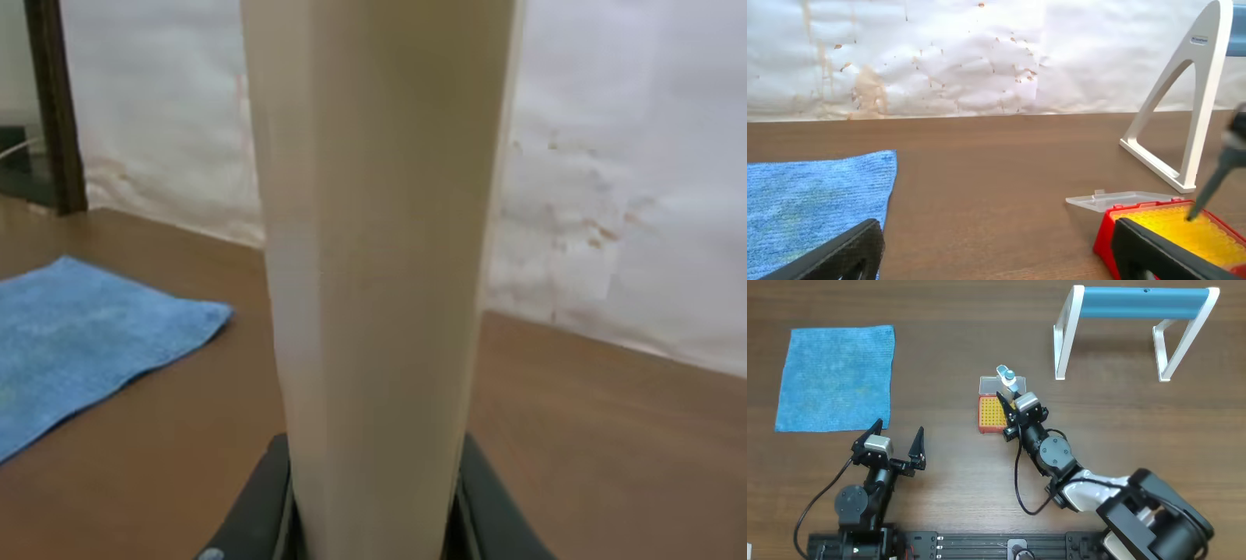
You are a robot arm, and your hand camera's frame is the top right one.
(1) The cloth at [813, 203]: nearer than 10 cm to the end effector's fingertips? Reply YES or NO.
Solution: NO
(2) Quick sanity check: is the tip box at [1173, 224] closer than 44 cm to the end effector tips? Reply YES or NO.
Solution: YES
